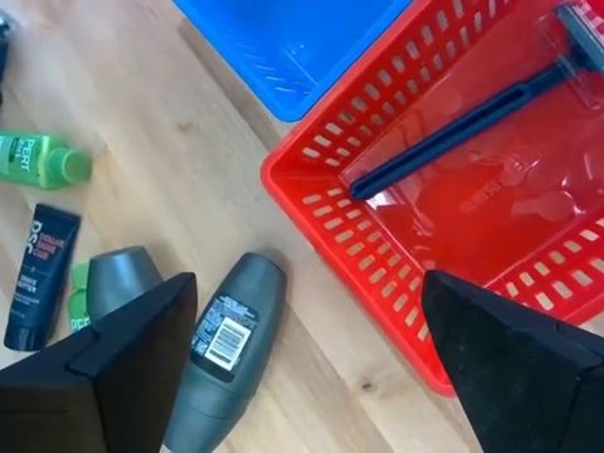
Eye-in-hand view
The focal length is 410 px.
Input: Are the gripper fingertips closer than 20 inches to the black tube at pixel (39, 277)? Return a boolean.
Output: True
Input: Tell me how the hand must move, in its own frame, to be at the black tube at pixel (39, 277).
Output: Left by 7.1 inches, down by 3.1 inches, forward by 6.2 inches.
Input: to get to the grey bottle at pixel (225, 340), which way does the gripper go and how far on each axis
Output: Left by 1.6 inches, down by 2.8 inches, forward by 3.1 inches.
